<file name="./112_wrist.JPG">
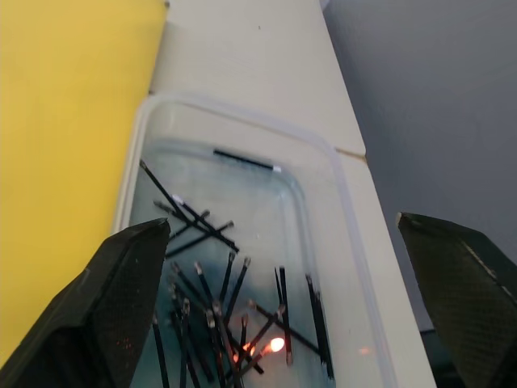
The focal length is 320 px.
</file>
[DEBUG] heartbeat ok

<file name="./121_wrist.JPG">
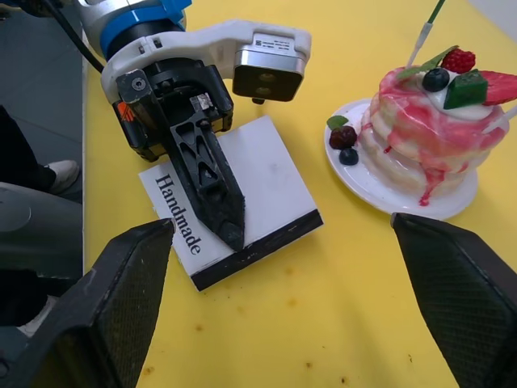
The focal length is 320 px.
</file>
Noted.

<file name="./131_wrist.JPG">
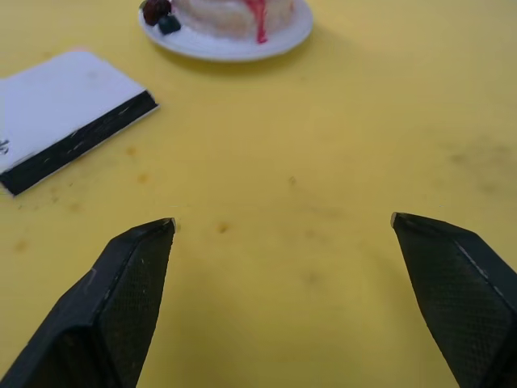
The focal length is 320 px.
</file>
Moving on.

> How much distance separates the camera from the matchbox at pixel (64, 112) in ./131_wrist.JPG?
Approx. 16.3 centimetres
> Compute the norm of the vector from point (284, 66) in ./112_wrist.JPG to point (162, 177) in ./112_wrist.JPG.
Approx. 24.9 centimetres
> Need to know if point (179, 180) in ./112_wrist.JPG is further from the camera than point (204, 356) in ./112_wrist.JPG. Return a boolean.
True
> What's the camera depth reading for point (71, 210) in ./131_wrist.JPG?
Approx. 13.8 centimetres
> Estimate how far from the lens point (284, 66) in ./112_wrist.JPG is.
Approx. 38.1 centimetres
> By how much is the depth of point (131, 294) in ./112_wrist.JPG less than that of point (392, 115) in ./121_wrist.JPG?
12.7 centimetres
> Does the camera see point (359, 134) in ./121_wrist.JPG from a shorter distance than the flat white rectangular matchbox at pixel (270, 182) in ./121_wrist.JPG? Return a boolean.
False
